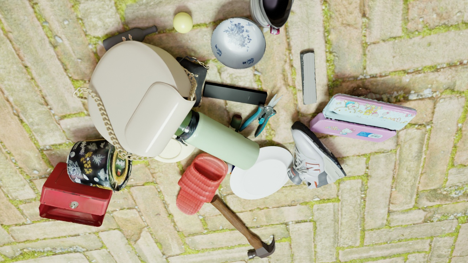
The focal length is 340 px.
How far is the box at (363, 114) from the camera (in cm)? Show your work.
Opposite edges: (310, 127), (416, 110)
Real span across the line of sight ≈ 25.9 cm
Span in pixels = √((416 - 310)² + (127 - 110)²) = 107 px
Distance from the camera = focal length · real span / span in pixels = 340 · 25.9 / 107 = 82.3 cm
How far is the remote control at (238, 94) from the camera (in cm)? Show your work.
Opposite edges: (203, 88), (266, 99)
Real span across the line of sight ≈ 14.9 cm
Span in pixels = √((266 - 203)² + (99 - 88)²) = 64 px
Distance from the camera = focal length · real span / span in pixels = 340 · 14.9 / 64 = 79.2 cm
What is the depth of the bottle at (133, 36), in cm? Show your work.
Opposite edges: (102, 44), (157, 29)
Real span across the line of sight ≈ 11.6 cm
Span in pixels = √((157 - 102)² + (44 - 29)²) = 57 px
Distance from the camera = focal length · real span / span in pixels = 340 · 11.6 / 57 = 69.2 cm
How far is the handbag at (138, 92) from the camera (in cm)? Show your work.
Opposite edges: (168, 52), (107, 140)
Real span across the line of sight ≈ 21.5 cm
Span in pixels = √((168 - 107)² + (140 - 52)²) = 107 px
Distance from the camera = focal length · real span / span in pixels = 340 · 21.5 / 107 = 68.3 cm
